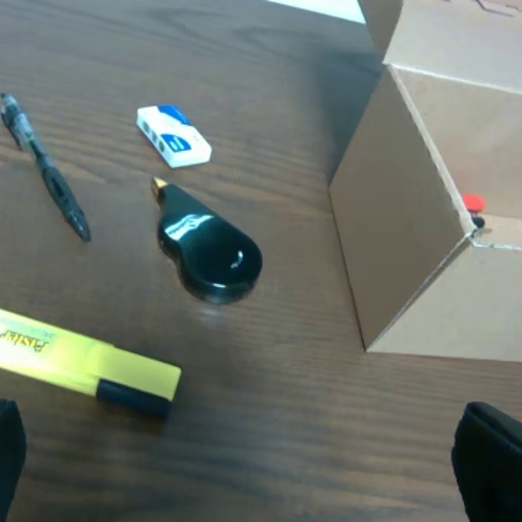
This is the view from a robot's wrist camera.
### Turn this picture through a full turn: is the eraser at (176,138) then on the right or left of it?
left

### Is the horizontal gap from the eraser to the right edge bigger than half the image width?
yes

